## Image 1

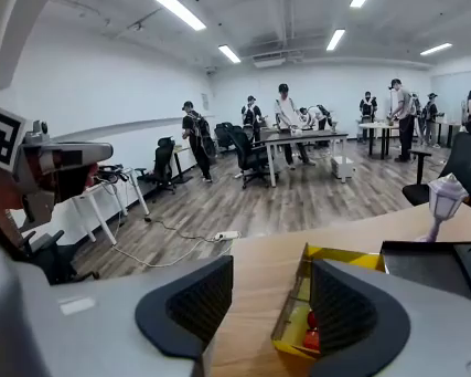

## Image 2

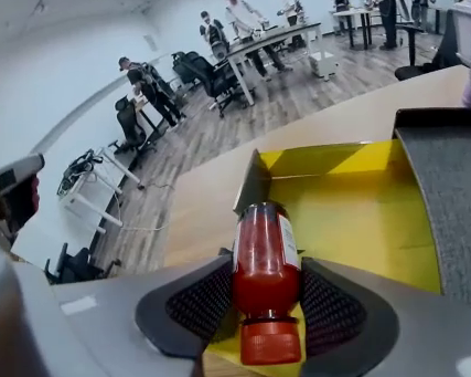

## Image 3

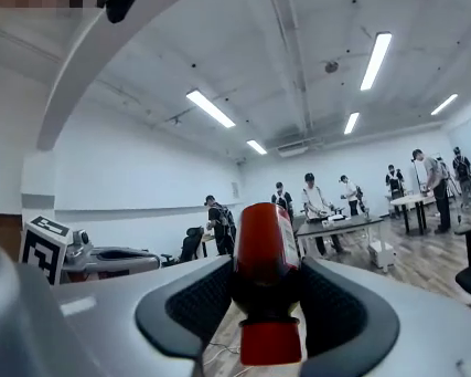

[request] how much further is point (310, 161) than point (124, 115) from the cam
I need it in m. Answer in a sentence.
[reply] The depth of point (310, 161) exceeds that of point (124, 115) by 2.51 metres.
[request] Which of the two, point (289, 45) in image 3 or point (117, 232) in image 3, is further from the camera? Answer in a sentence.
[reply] Of point (289, 45) in image 3 and point (117, 232) in image 3, the one sitting further away is point (117, 232) in image 3.
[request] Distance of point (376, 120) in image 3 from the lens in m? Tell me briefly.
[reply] Point (376, 120) in image 3 sits 4.11 metres from the camera.
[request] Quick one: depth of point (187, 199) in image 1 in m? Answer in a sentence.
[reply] The z-distance from the camera to point (187, 199) in image 1 is 2.99 metres.
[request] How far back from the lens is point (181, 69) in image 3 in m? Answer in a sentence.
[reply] The camera is separated from point (181, 69) in image 3 by 2.35 metres.
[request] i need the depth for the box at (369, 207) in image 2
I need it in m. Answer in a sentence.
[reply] By my estimate, the box at (369, 207) in image 2 is 0.14 metres from the camera.
